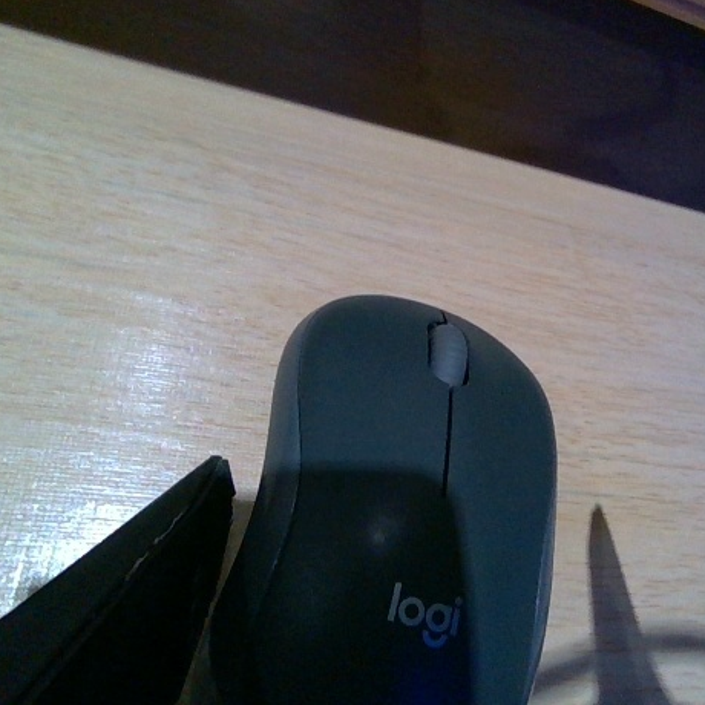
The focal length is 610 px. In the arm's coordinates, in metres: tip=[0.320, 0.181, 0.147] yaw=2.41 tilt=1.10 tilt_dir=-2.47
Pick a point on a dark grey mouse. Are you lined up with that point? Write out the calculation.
Dark grey mouse: at (396, 492)
Spot straight below the gripper: (472, 481)
Offset right in the image ≈ -0.014 m
Offset up in the image ≈ -0.005 m
Image right, in the arm's axes = (cos(yaw), sin(yaw)) = (cos(2.41), sin(2.41)) = (-0.744, 0.668)
Image up, in the arm's axes = (-sin(yaw), cos(yaw)) = (-0.668, -0.744)
Move = offset right × image right + offset up × image up = -0.014 × (-0.744, 0.668) + (-0.005) × (-0.668, -0.744) = (0.014, -0.006) m
Target = tip + move = (0.320, 0.181) + (0.014, -0.006) = (0.334, 0.175) m
Length of the move = √(0.014² + (-0.006)²) = 0.015 m
Lined up (within 0.02 m)? 0.015 < 0.02, so yes
